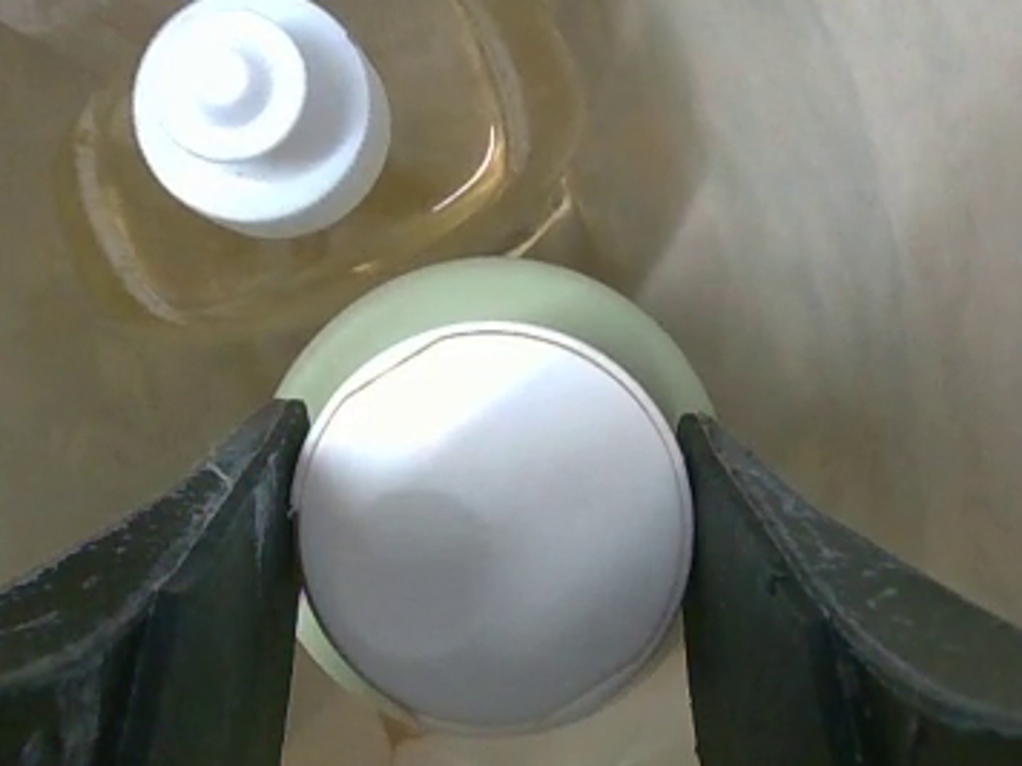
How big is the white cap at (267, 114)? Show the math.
Actual size: about 3.0 cm
Endpoints: (148, 54), (379, 170)
Size in the image = sqrt((379 - 148)^2 + (170 - 54)^2) = 258 px
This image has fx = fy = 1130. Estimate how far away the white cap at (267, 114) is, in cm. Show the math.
Depth = focal length * actual size / size in the image = 1130 * 3.0 / 258 = 13.1 cm
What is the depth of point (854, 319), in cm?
19.7
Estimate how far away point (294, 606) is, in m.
0.12
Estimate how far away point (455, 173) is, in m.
0.17
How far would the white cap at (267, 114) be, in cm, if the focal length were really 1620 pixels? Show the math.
Depth = focal length * actual size / size in the image = 1620 * 3.0 / 258 = 18.8 cm
